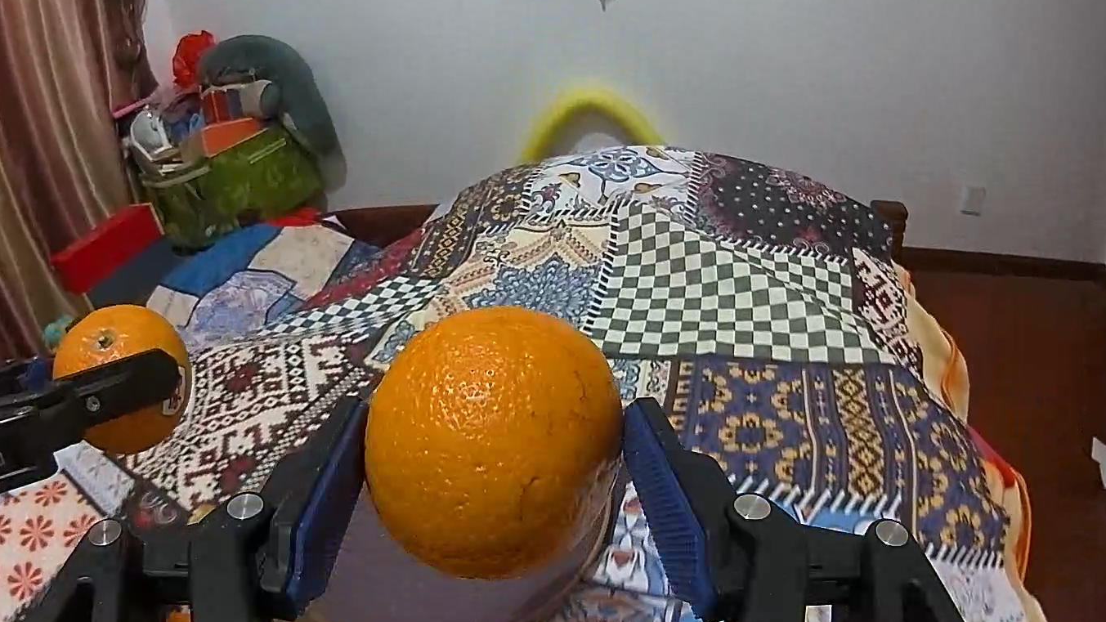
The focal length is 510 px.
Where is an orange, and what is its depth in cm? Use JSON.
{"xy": [492, 441], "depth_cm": 8.9}
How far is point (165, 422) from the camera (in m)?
0.156
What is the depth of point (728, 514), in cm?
6.8
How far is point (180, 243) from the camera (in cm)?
155.3
